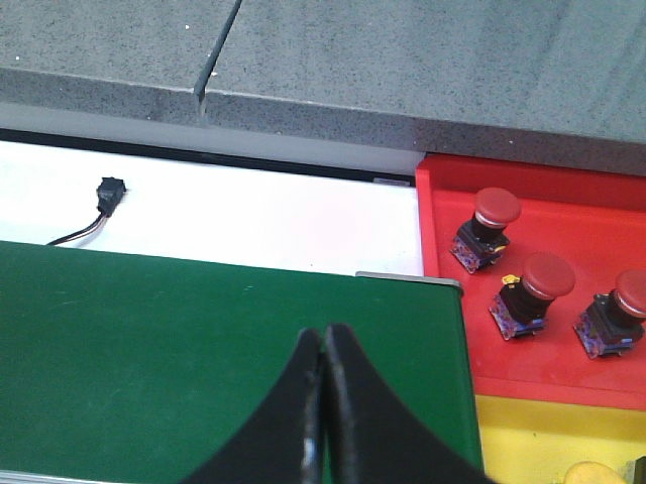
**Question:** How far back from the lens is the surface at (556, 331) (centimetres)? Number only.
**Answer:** 41.9

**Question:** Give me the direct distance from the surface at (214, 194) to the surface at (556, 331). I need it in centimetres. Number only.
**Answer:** 34.1

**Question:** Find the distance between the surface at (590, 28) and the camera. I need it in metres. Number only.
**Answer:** 0.596

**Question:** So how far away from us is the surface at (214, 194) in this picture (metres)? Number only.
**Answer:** 0.502

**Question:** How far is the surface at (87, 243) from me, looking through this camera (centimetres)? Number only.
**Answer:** 44.8

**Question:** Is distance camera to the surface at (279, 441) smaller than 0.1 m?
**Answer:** yep

